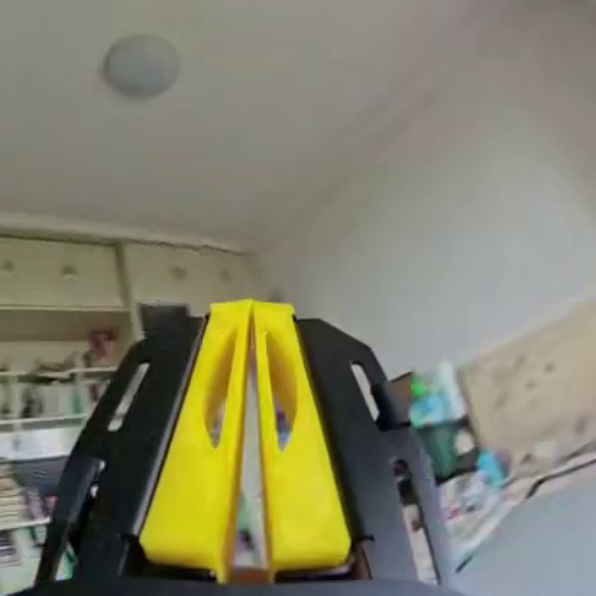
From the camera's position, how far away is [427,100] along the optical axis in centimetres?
322.5

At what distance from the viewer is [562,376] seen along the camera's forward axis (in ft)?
7.502

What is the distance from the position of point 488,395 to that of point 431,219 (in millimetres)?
1391

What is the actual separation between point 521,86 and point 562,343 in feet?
6.167

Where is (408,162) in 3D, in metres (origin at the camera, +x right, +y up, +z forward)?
(0.940, 1.127, 3.321)

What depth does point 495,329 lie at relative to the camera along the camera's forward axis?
2720 millimetres

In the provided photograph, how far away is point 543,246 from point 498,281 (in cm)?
39.6

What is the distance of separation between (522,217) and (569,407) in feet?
4.233

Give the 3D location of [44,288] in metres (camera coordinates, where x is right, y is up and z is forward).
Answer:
(-2.062, 0.094, 2.954)

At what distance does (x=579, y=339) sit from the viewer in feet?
7.437

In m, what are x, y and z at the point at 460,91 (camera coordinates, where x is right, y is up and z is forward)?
(1.348, 1.659, 3.009)

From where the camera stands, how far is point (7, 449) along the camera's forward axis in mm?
2679

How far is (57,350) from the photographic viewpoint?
3.278m

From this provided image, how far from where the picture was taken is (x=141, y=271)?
3.493 m

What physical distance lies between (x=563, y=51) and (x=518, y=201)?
1249mm

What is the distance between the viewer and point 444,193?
309.0 cm

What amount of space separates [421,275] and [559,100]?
1694 millimetres

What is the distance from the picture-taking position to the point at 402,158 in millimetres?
3365
